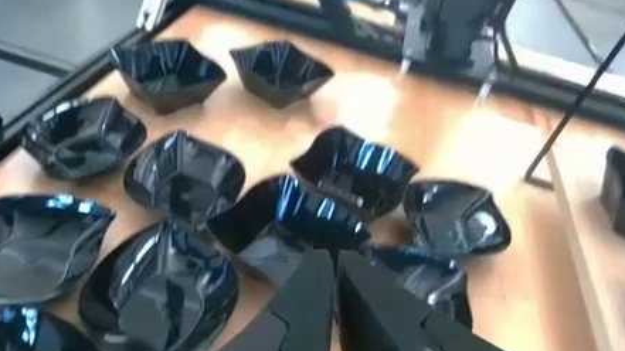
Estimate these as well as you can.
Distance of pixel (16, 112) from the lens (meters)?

0.375 meters.

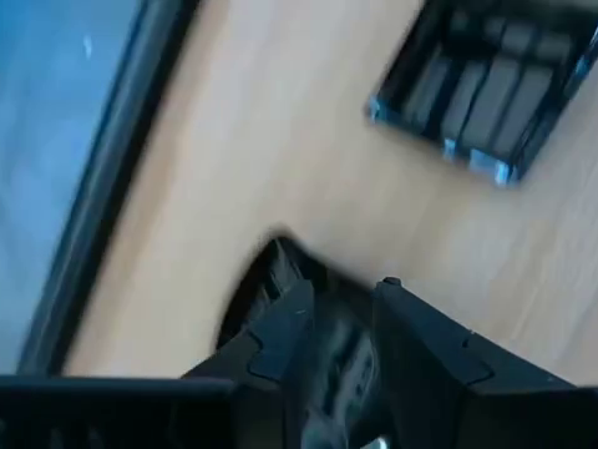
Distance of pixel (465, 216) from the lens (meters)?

0.185 meters.

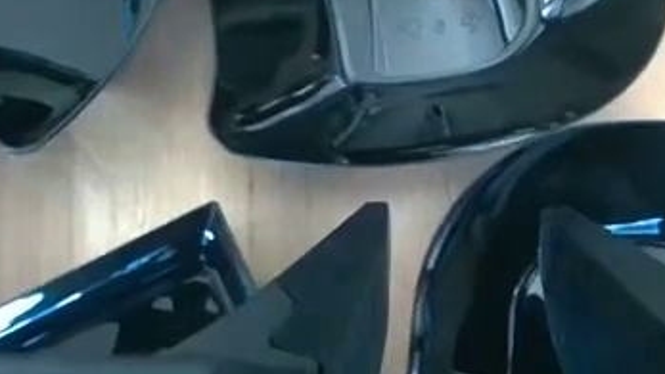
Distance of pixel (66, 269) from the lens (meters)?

0.130 meters.

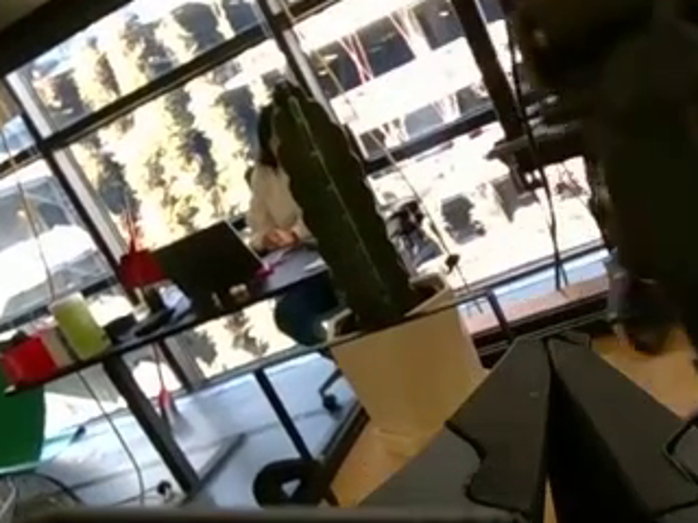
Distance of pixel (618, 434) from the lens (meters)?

0.068 meters.

